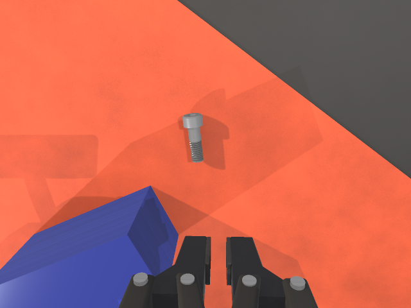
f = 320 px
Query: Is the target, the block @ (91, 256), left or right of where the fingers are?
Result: Confirmed: left.
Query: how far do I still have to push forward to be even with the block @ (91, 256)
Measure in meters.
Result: Looks like 0.067 m.
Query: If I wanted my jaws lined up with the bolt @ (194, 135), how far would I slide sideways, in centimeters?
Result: My estimate is 1.9 cm left.
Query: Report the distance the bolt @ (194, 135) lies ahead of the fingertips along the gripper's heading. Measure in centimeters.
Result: About 13.0 cm along the axis.
